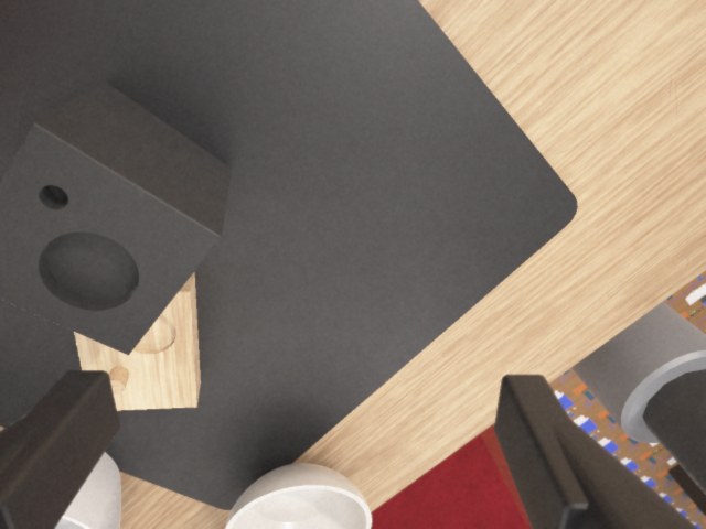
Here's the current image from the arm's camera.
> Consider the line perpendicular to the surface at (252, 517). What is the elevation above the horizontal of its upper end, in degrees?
43 deg
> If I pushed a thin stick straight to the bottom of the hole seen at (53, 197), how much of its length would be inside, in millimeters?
8 millimeters
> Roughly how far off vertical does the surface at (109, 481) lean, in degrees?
12 deg
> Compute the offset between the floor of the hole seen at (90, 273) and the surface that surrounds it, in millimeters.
7 millimeters
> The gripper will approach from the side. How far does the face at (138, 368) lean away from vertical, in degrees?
90 deg
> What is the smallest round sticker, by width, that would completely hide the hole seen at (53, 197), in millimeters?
8 millimeters
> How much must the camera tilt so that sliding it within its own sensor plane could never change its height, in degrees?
31 deg
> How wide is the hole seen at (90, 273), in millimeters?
30 millimeters
